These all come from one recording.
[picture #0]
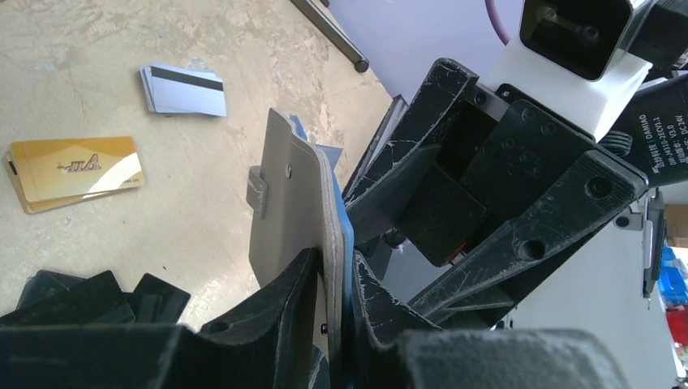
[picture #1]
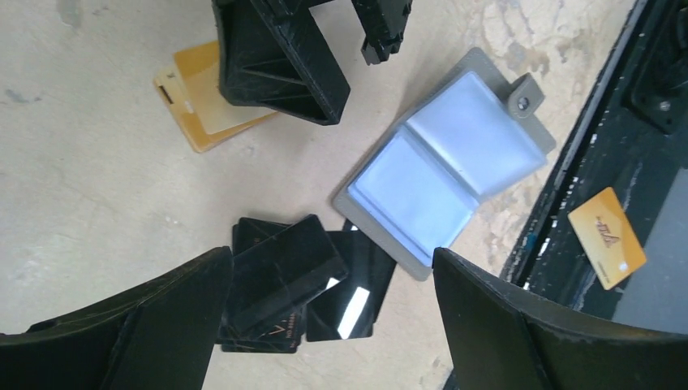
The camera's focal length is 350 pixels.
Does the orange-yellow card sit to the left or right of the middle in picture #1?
right
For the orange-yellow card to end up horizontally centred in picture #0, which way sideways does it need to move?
right
